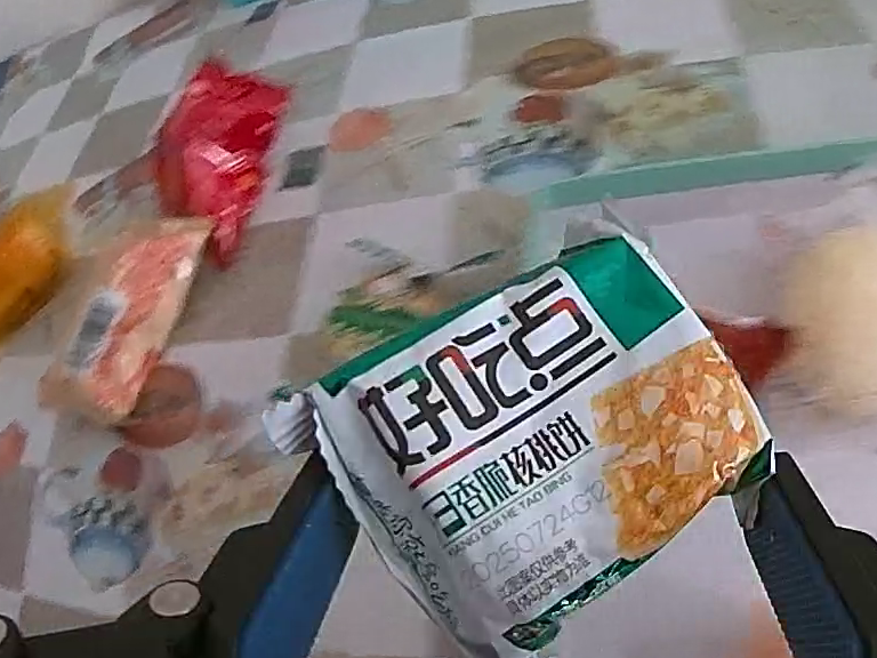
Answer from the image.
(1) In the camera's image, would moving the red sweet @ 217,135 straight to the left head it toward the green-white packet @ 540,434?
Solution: No.
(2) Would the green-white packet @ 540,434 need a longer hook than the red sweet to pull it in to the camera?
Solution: No.
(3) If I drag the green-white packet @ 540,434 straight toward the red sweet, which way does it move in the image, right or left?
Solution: Left.
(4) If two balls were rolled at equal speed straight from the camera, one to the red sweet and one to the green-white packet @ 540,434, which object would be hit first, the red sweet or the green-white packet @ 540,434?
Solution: The green-white packet.
